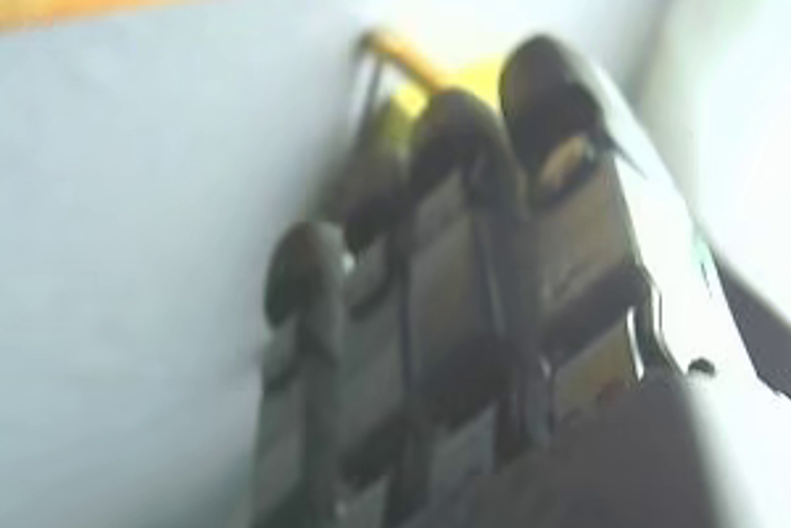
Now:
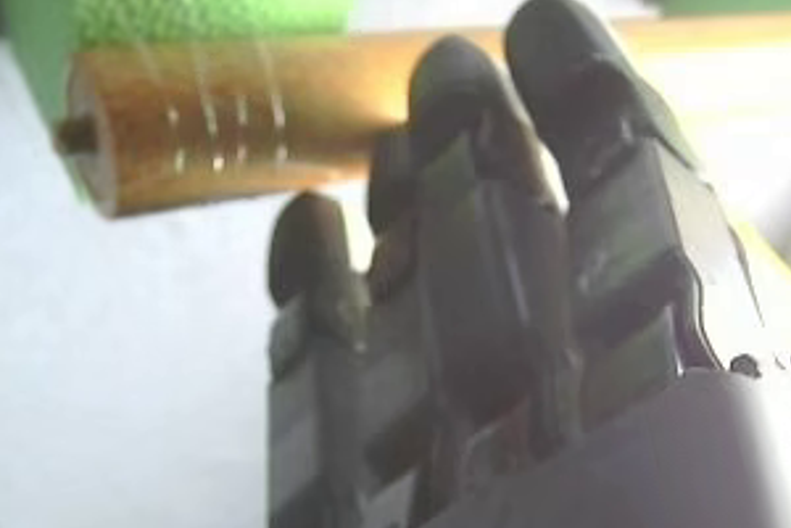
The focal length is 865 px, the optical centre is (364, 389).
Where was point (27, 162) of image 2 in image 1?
out of view
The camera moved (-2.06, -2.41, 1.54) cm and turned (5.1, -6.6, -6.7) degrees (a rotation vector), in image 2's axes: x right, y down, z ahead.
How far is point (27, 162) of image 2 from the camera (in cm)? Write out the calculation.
Match in image 1: out of view, so can't triangulate
Depth ~ 26.0 cm
